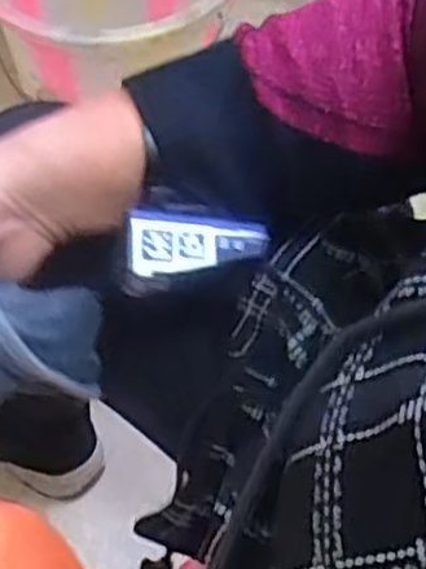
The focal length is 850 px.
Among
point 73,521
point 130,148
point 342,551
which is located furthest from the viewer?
point 73,521

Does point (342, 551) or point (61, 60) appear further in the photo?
point (61, 60)

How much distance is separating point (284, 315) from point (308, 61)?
0.450 feet

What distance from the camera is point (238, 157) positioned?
15.50 inches

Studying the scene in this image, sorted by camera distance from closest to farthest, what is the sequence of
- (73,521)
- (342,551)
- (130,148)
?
(342,551) < (130,148) < (73,521)

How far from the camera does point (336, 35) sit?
386 mm

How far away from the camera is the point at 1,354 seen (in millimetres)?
376

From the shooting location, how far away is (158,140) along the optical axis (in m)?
0.382

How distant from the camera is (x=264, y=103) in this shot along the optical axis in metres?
0.384

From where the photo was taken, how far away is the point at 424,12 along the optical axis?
0.372m

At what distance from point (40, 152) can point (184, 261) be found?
0.267 feet

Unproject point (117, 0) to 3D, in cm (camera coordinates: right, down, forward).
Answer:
(-12.7, -38.0, 110.8)

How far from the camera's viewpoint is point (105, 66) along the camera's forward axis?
87.4 cm

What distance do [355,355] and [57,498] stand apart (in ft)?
2.186

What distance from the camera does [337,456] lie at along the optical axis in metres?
0.231

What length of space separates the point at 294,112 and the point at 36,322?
150 millimetres

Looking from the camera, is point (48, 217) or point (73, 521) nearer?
point (48, 217)

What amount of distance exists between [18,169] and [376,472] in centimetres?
22.6

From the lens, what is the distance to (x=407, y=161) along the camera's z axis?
41.0 cm

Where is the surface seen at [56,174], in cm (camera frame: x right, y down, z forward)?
(-7.1, -5.0, 37.7)

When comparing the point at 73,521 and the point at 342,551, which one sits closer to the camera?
the point at 342,551

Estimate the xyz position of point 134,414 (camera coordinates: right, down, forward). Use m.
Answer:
(-0.049, 0.079, 0.527)

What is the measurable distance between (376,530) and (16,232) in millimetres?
233
